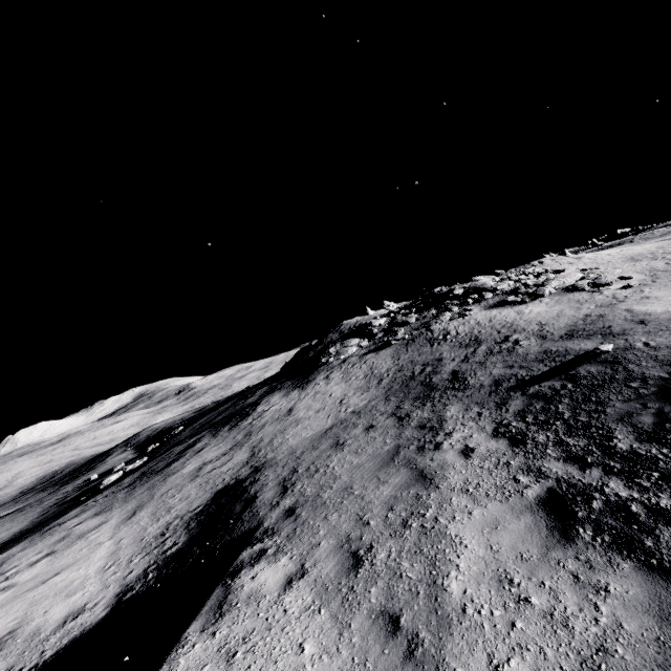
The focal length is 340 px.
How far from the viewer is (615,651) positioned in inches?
116

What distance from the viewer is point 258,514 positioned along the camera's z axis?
8.24 metres

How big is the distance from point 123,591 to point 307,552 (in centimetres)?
511

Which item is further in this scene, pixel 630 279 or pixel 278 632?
pixel 630 279

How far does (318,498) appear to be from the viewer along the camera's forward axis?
7789 mm

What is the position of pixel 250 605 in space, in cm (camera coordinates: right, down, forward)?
(-125, 395, 491)

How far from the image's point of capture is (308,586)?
5.08 metres

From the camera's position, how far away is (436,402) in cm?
1094

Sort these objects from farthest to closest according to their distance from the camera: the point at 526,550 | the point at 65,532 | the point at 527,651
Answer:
the point at 65,532
the point at 526,550
the point at 527,651

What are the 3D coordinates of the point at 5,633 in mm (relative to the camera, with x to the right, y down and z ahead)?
(-6956, 6293, 7078)

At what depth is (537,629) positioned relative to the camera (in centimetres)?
333

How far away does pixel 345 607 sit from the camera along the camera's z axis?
4430 mm

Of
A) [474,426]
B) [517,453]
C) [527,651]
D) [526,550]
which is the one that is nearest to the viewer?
[527,651]

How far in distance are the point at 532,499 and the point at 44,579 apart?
11666mm

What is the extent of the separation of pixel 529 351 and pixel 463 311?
8.82 meters

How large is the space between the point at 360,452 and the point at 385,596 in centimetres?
508

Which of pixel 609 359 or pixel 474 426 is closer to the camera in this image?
pixel 474 426

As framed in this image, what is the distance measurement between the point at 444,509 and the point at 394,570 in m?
1.37

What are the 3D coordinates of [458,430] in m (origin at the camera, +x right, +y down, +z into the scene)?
(3.06, 2.36, 8.34)

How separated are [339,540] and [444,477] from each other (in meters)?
2.29

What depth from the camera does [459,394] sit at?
423 inches

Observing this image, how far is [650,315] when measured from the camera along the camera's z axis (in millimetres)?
11055

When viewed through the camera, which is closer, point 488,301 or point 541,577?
point 541,577
